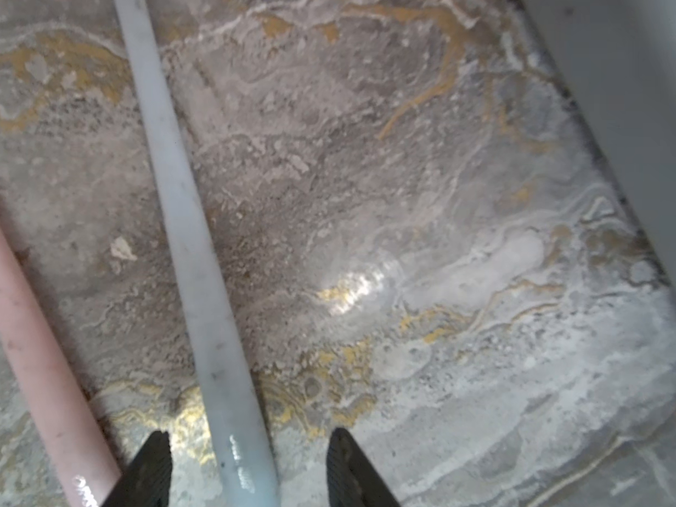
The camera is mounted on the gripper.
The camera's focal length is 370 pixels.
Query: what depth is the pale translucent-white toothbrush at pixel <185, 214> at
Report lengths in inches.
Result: 3.3 inches
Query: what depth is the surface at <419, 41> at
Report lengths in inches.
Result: 3.8 inches
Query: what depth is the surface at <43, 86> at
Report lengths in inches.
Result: 2.9 inches
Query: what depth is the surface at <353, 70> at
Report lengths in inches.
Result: 3.7 inches
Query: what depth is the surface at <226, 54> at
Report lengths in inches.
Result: 3.3 inches
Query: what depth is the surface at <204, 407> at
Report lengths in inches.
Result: 3.9 inches
